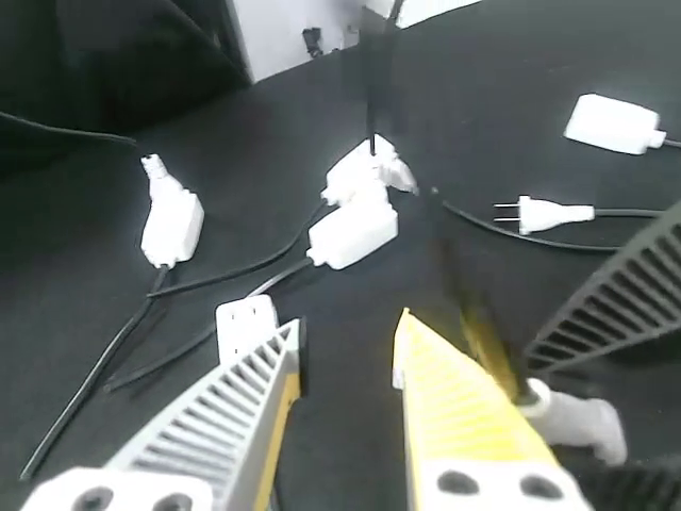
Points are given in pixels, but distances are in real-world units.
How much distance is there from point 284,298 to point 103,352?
104mm

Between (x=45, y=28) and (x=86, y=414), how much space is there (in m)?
0.260

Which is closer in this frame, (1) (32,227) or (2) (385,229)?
(2) (385,229)

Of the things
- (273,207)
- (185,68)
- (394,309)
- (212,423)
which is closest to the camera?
(212,423)

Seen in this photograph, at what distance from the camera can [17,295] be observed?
311 millimetres

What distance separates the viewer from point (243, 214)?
33.3 cm

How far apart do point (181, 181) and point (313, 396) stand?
0.207m

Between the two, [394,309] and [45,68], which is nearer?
[394,309]

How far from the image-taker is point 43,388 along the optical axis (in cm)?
26.2

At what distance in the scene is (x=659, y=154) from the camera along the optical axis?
0.316 metres

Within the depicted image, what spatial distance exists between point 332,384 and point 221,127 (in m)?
0.256

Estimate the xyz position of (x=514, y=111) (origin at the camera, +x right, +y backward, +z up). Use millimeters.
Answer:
(140, -368, 105)

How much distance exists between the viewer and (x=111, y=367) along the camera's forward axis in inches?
10.42

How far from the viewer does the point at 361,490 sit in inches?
8.15

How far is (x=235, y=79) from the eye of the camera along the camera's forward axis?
43.3cm

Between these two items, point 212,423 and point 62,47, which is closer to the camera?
point 212,423

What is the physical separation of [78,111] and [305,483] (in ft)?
1.069

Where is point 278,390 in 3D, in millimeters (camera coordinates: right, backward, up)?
(-11, -104, -30)

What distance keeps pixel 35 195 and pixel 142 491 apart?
0.378 m

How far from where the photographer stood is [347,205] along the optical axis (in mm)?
302

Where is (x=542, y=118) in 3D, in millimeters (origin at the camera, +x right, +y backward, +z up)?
(157, -358, 97)

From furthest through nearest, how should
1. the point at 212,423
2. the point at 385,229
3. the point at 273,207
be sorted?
the point at 273,207
the point at 385,229
the point at 212,423

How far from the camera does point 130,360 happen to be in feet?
0.874
